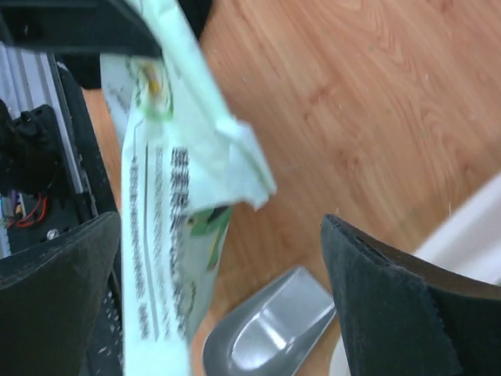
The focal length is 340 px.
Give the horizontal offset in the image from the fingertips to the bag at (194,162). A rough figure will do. Left by 16 mm.
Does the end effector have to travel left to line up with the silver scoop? No.
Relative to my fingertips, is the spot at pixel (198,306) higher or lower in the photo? Lower.
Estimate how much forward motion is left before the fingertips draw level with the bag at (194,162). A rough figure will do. 53 mm.
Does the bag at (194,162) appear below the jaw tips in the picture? No.
